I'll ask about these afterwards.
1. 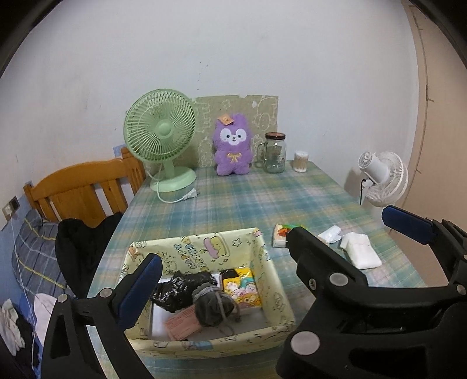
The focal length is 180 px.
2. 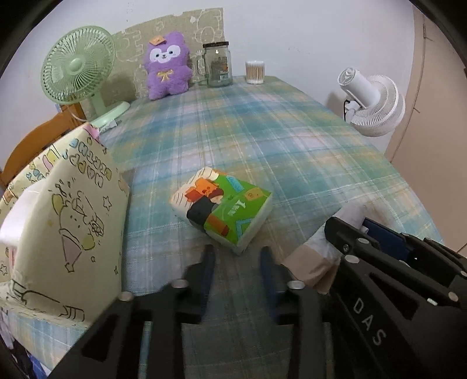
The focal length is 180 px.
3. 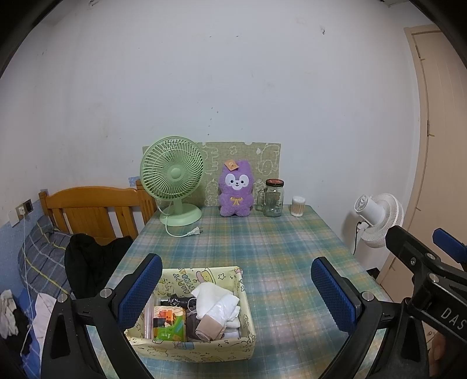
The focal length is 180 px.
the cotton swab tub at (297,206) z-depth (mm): 698
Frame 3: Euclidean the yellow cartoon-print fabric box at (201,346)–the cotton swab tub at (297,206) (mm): 627
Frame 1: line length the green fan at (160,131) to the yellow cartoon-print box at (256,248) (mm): 377
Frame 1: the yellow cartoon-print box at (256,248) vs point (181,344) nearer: point (181,344)
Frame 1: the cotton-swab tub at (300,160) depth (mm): 625
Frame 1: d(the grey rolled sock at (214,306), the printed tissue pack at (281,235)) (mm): 201
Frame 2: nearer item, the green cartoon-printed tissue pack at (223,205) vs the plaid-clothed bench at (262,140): green cartoon-printed tissue pack
